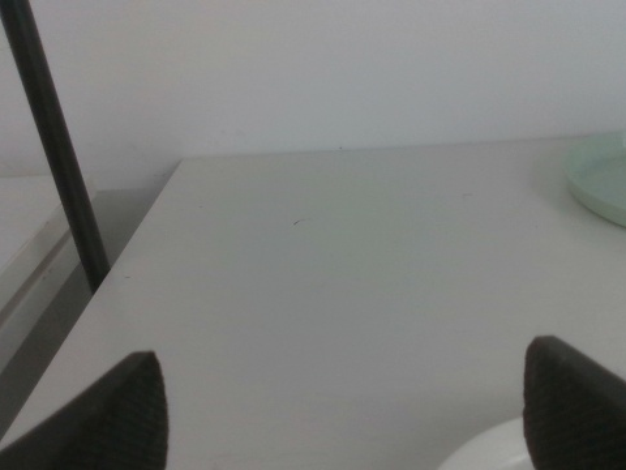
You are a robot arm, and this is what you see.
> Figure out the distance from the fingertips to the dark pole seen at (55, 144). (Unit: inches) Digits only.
13.7
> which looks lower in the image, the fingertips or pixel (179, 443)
pixel (179, 443)
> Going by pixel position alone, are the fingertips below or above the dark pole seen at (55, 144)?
below
